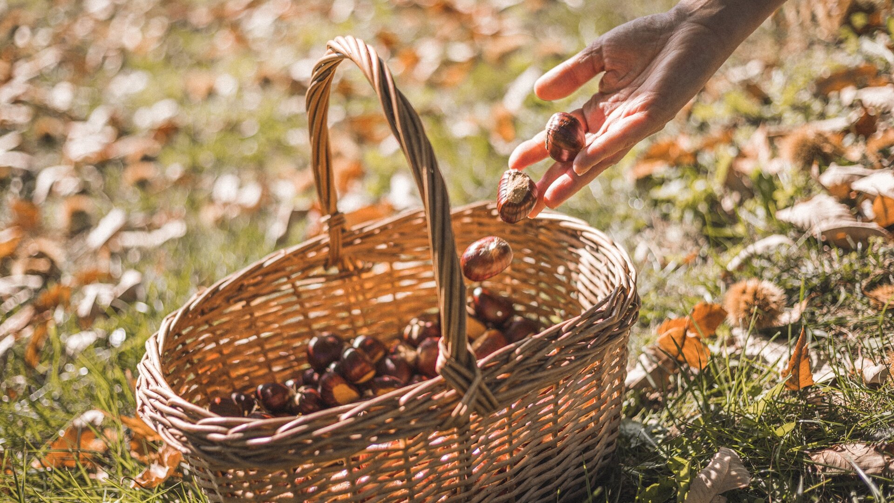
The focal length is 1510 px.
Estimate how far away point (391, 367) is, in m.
0.995
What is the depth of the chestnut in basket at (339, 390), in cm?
97.0
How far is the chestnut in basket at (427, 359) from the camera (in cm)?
99.0
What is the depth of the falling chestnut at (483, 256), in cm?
93.0
